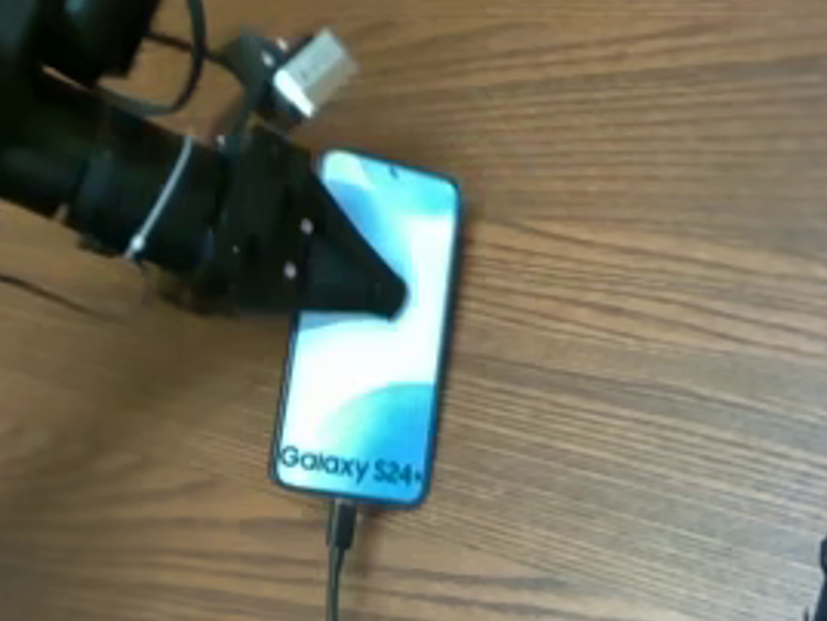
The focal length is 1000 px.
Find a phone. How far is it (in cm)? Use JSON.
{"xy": [370, 364], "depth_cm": 46.2}
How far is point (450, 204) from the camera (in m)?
0.493
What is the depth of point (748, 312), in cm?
43.5
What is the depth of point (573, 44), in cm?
53.5
